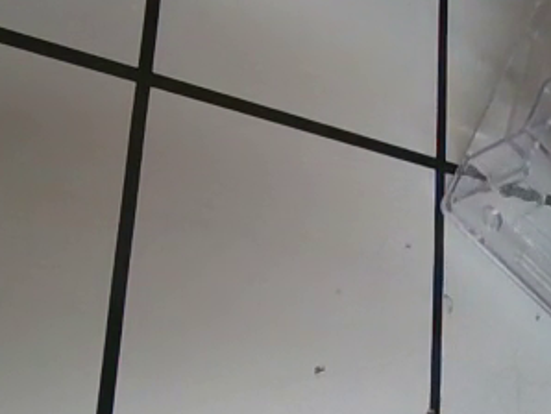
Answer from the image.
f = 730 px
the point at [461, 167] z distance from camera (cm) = 24.0
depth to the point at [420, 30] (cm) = 24.4
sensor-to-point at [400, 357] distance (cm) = 21.2
